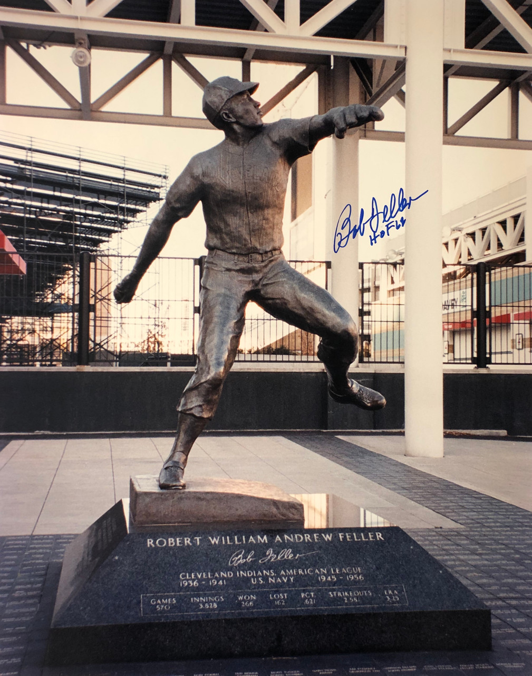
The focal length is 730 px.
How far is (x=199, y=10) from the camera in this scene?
1065 cm

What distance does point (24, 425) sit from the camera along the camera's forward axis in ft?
35.6

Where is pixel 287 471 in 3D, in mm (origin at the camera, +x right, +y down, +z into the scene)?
(225, 1384, 7586)

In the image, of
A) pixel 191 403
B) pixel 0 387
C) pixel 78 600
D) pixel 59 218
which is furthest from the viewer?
pixel 59 218

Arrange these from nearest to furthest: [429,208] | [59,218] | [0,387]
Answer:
[429,208]
[0,387]
[59,218]

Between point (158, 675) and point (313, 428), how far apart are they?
869cm

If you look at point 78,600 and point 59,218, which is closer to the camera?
point 78,600

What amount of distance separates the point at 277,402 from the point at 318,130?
25.7ft

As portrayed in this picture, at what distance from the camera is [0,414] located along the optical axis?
1079 cm

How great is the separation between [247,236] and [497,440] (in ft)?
26.4

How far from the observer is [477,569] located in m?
4.31

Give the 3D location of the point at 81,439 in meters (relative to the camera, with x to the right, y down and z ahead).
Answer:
(-2.58, 1.42, 10.24)

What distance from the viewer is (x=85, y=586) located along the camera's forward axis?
3.22 metres

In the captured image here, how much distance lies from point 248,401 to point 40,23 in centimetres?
602

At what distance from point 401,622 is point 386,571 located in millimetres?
246

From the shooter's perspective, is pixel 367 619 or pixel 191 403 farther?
pixel 191 403

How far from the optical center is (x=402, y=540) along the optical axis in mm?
3555

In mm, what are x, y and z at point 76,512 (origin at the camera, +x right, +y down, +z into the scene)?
(-1487, 1366, 5719)

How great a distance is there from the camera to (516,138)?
12.2m

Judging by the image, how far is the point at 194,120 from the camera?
36.6ft

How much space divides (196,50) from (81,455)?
6636mm

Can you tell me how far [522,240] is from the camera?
1614cm
